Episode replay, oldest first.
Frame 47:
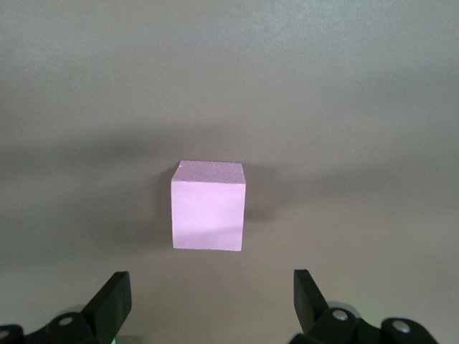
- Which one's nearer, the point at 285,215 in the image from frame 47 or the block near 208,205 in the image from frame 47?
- The block near 208,205 in the image from frame 47.
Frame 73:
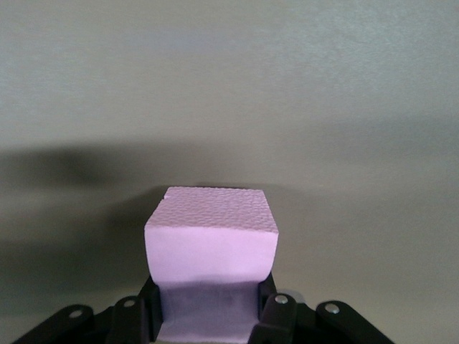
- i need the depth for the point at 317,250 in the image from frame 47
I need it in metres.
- 0.305 m.
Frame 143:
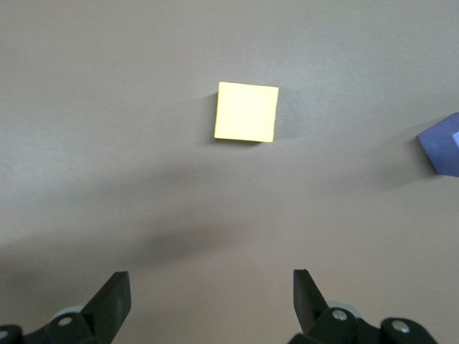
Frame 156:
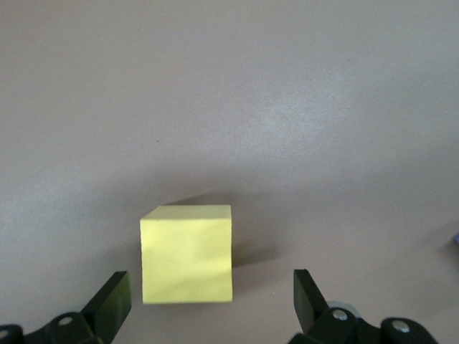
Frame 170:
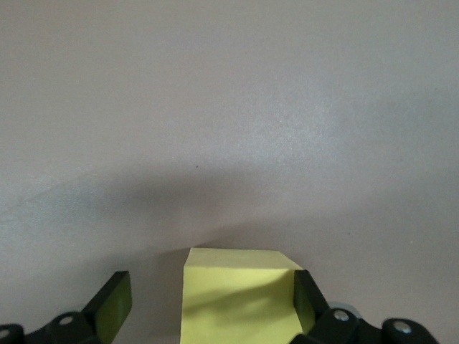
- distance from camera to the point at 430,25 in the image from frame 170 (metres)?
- 0.200 m.
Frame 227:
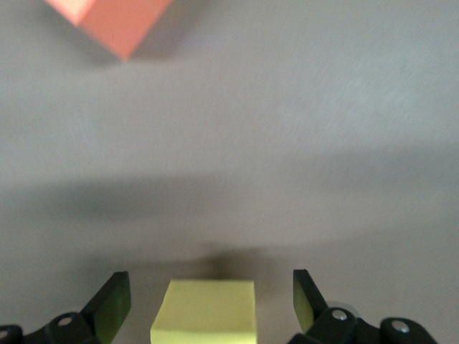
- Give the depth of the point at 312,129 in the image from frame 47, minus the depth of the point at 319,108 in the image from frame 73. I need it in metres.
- 0.075 m.
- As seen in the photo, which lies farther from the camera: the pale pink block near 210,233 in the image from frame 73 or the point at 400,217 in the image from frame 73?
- The point at 400,217 in the image from frame 73.
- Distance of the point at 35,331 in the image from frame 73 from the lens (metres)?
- 0.096 m.
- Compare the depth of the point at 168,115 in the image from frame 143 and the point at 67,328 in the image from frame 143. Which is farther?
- The point at 168,115 in the image from frame 143.
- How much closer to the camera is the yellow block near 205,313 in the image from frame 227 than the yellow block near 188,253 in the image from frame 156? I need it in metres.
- 0.032 m.
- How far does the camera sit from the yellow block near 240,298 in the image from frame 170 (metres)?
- 0.148 m.
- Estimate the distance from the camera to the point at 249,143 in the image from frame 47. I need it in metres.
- 0.264 m.
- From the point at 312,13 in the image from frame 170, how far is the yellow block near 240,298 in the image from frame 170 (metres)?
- 0.197 m.
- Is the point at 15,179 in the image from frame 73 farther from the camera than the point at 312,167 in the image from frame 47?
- No.
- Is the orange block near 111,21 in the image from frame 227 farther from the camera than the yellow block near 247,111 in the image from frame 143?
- No.
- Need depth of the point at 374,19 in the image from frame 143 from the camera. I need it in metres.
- 0.341 m.
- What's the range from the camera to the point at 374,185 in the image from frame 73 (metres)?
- 0.200 m.
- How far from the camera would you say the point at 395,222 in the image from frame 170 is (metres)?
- 0.202 m.
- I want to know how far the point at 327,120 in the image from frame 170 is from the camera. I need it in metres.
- 0.201 m.
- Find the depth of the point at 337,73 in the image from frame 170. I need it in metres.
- 0.200 m.
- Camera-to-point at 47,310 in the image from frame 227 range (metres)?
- 0.218 m.
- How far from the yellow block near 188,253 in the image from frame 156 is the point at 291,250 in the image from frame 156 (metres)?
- 0.102 m.
